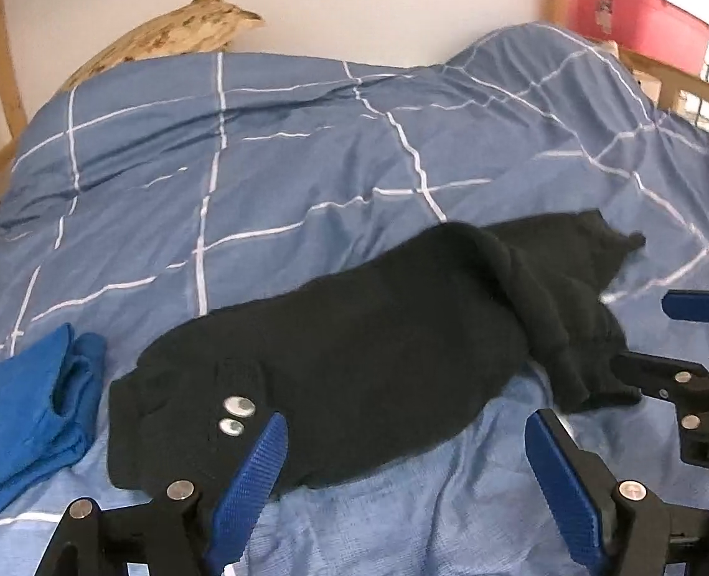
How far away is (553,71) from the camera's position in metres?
0.74

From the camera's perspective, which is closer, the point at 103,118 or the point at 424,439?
the point at 424,439

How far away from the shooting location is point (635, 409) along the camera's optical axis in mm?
230

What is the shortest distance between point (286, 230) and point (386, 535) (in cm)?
34.4

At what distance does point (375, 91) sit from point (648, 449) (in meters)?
0.89

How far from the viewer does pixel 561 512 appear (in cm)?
7.1

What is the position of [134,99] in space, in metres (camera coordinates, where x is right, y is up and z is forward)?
(-0.455, 0.383, 0.616)

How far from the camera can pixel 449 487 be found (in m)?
0.23

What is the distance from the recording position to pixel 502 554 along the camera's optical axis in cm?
18.0

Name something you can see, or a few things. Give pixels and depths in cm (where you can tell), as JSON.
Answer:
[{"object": "folded blue garment", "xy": [30, 426]}, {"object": "pillow", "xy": [173, 31], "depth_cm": 63.9}, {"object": "blue checked duvet", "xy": [286, 152], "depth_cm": 58.7}, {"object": "red bin", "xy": [634, 18]}]

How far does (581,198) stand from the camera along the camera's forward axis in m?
0.44

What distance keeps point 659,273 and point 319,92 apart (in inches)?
30.12

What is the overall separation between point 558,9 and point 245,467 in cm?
150.0

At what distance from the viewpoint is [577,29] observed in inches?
38.13

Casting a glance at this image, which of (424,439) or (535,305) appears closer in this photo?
(424,439)

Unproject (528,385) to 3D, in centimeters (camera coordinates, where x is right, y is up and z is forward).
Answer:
(13.2, -7.4, 26.5)

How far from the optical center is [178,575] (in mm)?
49

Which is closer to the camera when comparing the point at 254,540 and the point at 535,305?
the point at 254,540
